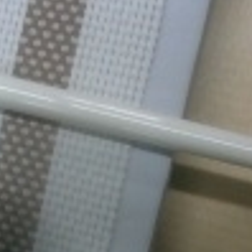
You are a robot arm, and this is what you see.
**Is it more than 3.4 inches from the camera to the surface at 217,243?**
Yes.

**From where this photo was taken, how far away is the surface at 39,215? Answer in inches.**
4.2 inches.

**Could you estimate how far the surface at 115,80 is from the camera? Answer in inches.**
4.2 inches.

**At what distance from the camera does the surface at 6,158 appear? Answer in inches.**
4.3 inches.

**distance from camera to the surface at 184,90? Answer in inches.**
4.2 inches.

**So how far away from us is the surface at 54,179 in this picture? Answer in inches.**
4.2 inches.

